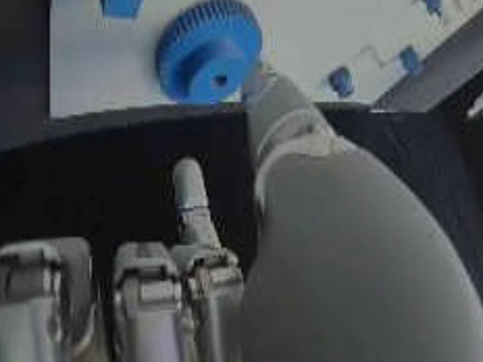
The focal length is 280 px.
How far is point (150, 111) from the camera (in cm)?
17.2
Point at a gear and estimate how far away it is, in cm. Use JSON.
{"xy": [211, 53], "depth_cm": 12.9}
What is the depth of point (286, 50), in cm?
18.6
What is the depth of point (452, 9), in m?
0.23
